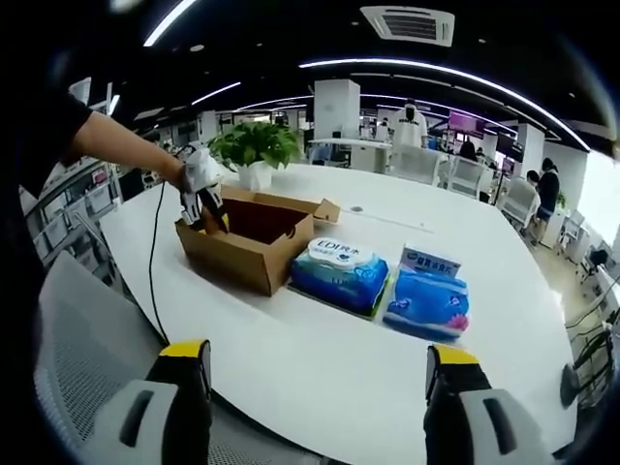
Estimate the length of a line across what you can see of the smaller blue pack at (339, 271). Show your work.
True span ≈ 10.1 cm
Endpoints: (327, 302), (350, 245)
Span in the image = √((350 − 327)² + (302 − 245)²) = 61 px
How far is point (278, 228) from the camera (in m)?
0.445
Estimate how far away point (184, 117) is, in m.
4.466
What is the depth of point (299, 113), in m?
5.185
